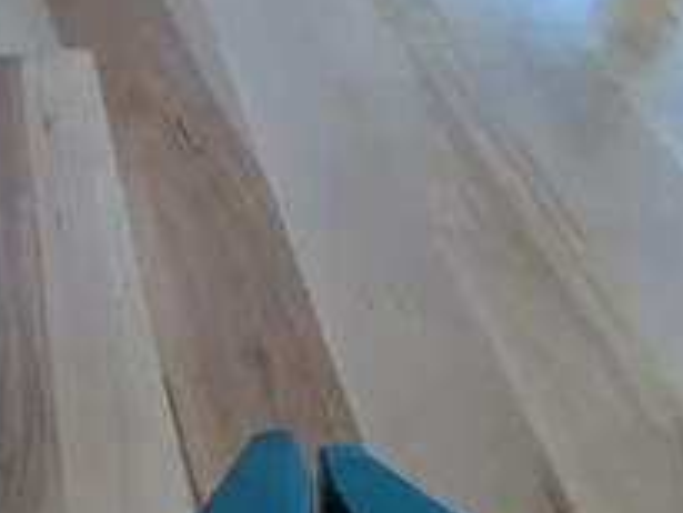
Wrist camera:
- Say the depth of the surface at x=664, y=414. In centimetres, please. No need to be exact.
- ~28 centimeters
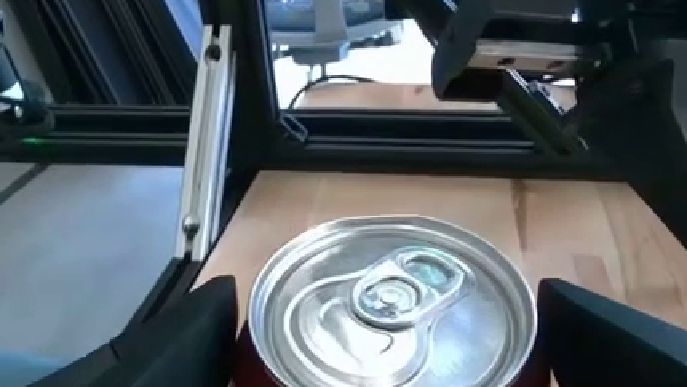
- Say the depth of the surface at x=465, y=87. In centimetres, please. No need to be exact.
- ~21 centimeters
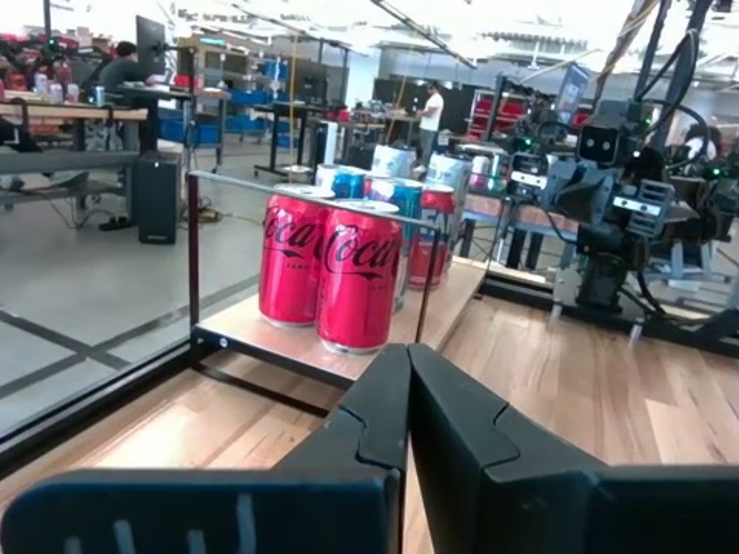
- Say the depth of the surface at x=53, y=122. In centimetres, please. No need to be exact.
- ~317 centimeters
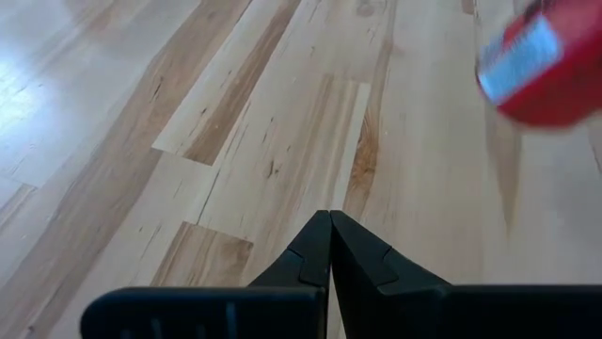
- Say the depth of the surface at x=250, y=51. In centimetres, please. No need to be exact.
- ~26 centimeters
